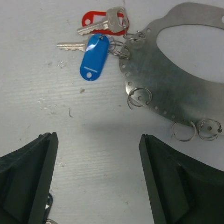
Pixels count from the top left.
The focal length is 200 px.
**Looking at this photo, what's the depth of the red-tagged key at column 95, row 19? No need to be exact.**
21 centimetres.

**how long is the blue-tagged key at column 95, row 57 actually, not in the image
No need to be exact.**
5 centimetres.

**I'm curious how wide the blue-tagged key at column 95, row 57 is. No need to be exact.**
2 centimetres.

